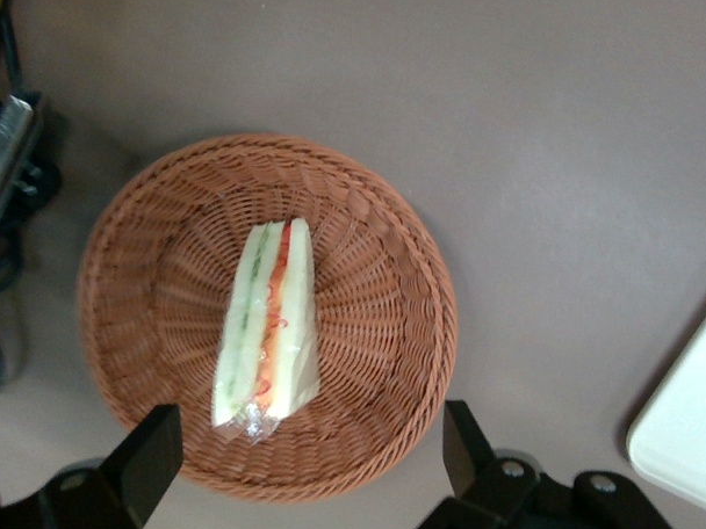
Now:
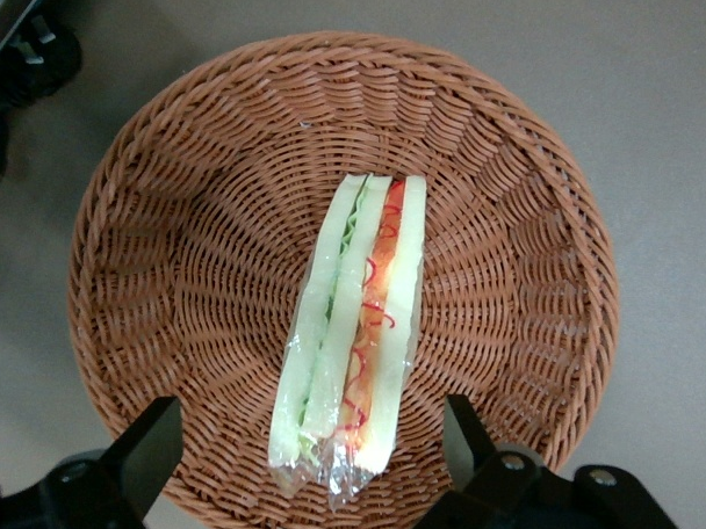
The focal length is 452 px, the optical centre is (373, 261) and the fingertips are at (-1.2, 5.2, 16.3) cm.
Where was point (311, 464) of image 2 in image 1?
[241, 419]
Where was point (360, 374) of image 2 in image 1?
[265, 360]
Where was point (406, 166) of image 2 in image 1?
[297, 210]
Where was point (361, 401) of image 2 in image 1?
[268, 376]
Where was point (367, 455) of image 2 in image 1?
[274, 408]
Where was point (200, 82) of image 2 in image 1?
[138, 187]
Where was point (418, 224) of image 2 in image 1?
[301, 253]
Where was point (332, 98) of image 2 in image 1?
[232, 175]
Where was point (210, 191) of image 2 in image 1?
[167, 253]
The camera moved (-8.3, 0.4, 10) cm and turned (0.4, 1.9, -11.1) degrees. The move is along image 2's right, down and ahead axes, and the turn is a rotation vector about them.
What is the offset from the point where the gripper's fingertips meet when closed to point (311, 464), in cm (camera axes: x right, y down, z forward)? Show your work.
Match in image 1: (241, 419)
Lens distortion: small
With the camera's turn undone = (241, 419) rotated by (-0.4, -1.9, 11.1) degrees = (196, 394)
Shift in x = 196 - 311 = -115 px
Pixels from centre = 196 - 373 = -177 px
Depth = (focal length * move right - pixels from centre * move ahead) / shift = (452 * (-8.3) - (-177) * 10) / (-115) = (-3751.6 - (-1770)) / (-115) = -1981.6 / (-115) = 17.2 cm
Right of the camera = (x - centre x) * depth / focal length = (311 - 373) * 17.2 / 452 = -2.4 cm
Down from the camera = (y - centre y) * depth / focal length = (464 - 261) * 17.2 / 452 = 7.7 cm
Offset = (right, down, depth) - fingertips = (-2.4, 7.7, 17.2) - (-1.2, 5.2, 16.3) = (-1.2, 2.5, 0.9) cm
If I closed now, would that point be between the fingertips? no
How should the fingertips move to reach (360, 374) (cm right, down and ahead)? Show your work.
Match in image 1: (265, 360)
Lens distortion: small
With the camera's turn undone = (265, 360) rotated by (-0.4, -1.9, 11.1) degrees = (231, 340)
Shift in x = 231 - 360 = -129 px
Pixels from centre = 231 - 373 = -142 px
Depth = (focal length * move right - pixels from centre * move ahead) / shift = (452 * (-8.3) - (-142) * 10) / (-129) = (-3751.6 - (-1420)) / (-129) = -2331.6 / (-129) = 18.1 cm
Right of the camera = (x - centre x) * depth / focal length = (360 - 373) * 18.1 / 452 = -0.5 cm
Down from the camera = (y - centre y) * depth / focal length = (374 - 261) * 18.1 / 452 = 4.5 cm
Offset = (right, down, depth) - fingertips = (-0.5, 4.5, 18.1) - (-1.2, 5.2, 16.3) = (0.7, -0.7, 1.8) cm
If I closed now, would that point be between the fingertips? no
